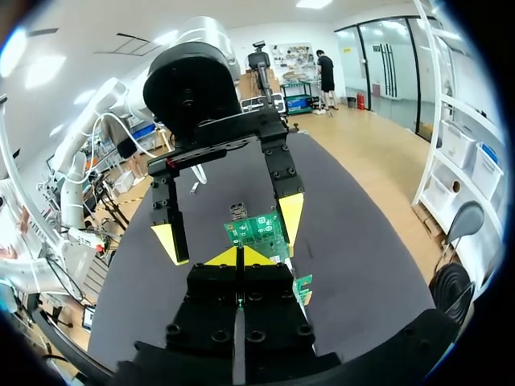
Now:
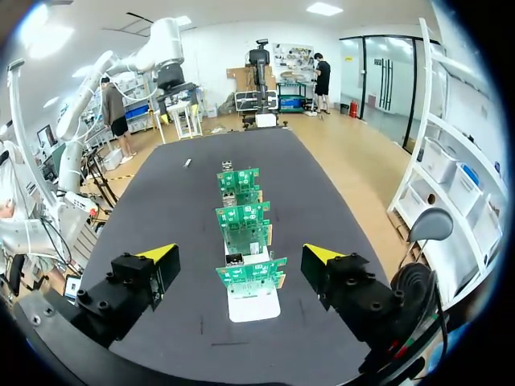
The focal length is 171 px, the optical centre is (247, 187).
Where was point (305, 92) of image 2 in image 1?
[310, 91]
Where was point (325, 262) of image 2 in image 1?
on the gripper
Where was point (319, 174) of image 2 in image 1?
[352, 183]
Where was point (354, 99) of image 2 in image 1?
[359, 90]
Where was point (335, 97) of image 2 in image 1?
[340, 92]
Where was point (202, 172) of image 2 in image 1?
[213, 196]
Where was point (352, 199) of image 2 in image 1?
[376, 197]
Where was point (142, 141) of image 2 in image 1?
hidden
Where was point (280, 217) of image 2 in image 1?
[316, 250]
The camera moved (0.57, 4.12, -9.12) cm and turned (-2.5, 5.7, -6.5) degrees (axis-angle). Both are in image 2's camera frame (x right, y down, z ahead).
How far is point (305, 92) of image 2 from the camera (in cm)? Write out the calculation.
Match in image 1: (310, 91)
Lens distortion: too large to triangulate
Depth ≈ 348.1 cm
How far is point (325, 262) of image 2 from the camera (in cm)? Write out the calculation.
Match in image 1: it moves with the camera, so can't triangulate
Depth ≈ 8.0 cm
